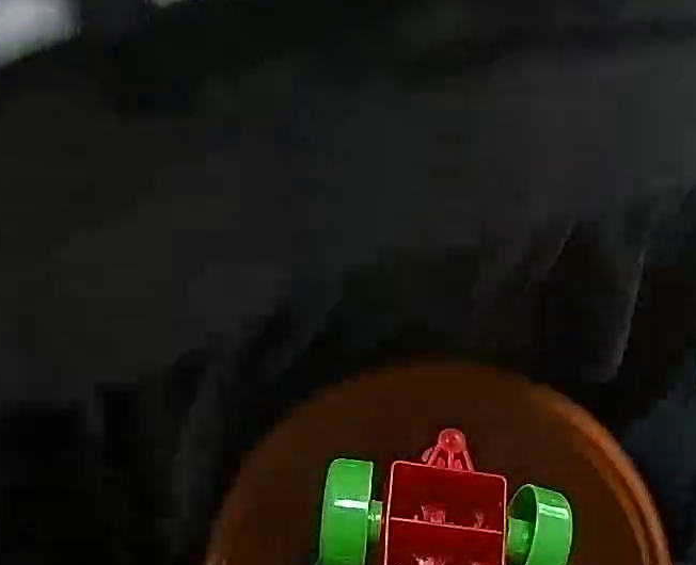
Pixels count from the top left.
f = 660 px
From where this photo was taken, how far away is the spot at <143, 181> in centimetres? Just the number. 15.3
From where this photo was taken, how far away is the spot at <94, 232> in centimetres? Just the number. 15.9
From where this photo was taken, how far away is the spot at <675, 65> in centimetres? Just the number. 21.3
